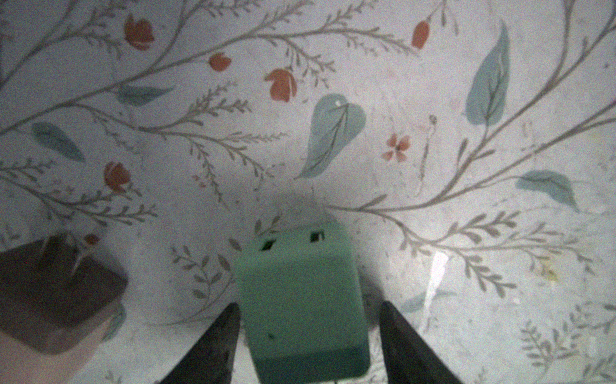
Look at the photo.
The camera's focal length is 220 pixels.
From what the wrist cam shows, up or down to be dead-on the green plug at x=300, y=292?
Up
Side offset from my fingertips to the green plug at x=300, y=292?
0.2 centimetres left
